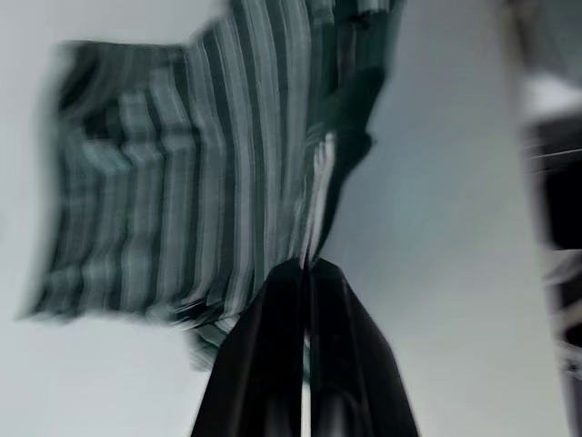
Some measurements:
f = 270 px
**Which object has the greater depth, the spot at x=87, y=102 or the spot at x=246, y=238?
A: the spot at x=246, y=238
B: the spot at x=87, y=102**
B

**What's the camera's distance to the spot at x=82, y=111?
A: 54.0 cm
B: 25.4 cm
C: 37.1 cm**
B

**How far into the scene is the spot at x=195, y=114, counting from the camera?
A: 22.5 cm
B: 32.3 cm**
A

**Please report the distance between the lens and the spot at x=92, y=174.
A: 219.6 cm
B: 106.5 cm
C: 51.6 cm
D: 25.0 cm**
D

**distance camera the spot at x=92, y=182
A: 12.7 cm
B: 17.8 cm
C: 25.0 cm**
C

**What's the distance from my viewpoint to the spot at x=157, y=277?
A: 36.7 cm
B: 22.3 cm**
B

